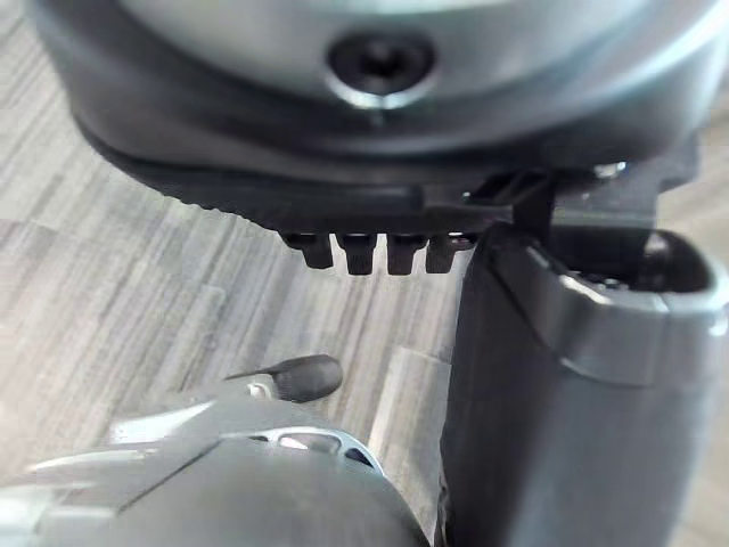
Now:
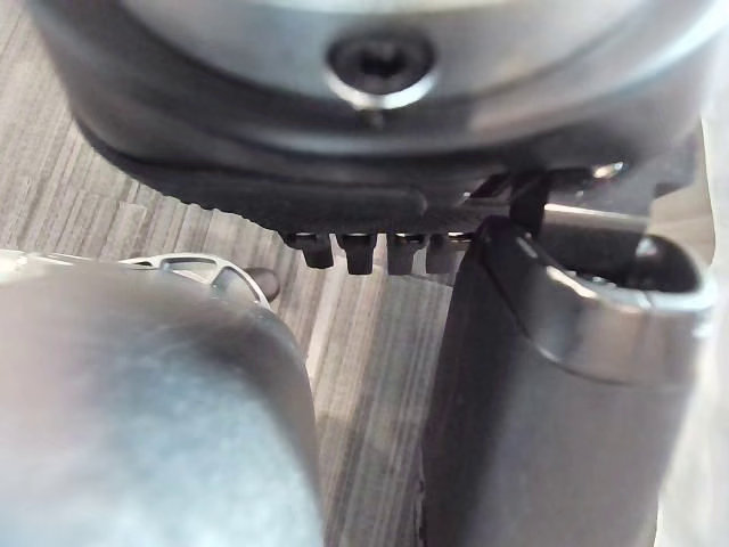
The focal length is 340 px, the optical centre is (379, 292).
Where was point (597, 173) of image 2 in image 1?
moved
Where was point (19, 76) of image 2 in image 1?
hidden
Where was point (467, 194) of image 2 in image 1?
on the gripper
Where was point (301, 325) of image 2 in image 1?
[361, 422]
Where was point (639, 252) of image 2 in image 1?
on the gripper
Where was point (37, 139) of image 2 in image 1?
[144, 227]
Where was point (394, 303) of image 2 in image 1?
hidden
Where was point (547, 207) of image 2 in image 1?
moved
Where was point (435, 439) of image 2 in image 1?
on the gripper
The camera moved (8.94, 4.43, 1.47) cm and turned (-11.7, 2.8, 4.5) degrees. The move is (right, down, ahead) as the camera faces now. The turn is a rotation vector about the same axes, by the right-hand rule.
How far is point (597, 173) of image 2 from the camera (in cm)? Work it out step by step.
In image 1: it moved, so can't triangulate
Estimated depth ≈ 5.2 cm
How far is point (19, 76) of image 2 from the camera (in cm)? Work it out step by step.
In image 1: hidden, so can't triangulate
Estimated depth ≈ 50.7 cm
